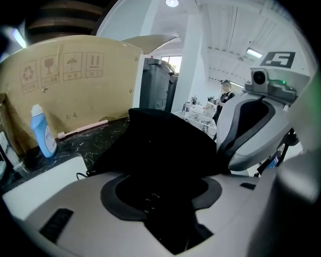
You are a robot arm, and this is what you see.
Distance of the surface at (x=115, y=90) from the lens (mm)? Approximately 227 millimetres.
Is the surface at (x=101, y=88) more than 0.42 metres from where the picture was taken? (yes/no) No.
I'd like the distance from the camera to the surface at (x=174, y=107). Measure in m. Depth: 1.222 metres.
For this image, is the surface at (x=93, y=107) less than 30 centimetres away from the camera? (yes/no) Yes.
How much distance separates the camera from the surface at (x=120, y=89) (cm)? The camera is 23.7 centimetres from the surface at (x=120, y=89).
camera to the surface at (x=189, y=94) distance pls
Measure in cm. It's 105.5 centimetres away.
